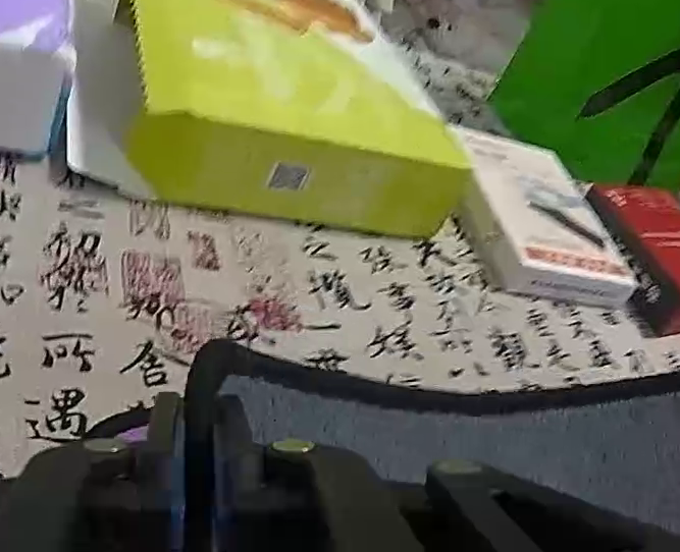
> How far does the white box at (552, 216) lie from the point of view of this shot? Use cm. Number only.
46.4
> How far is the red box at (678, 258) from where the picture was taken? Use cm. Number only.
47.4
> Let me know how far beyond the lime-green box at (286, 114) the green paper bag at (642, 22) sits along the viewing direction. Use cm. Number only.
15.6
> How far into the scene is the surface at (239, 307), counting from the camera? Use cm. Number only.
32.5
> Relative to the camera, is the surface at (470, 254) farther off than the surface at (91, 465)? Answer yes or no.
yes
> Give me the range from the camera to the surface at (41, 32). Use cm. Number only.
30.1
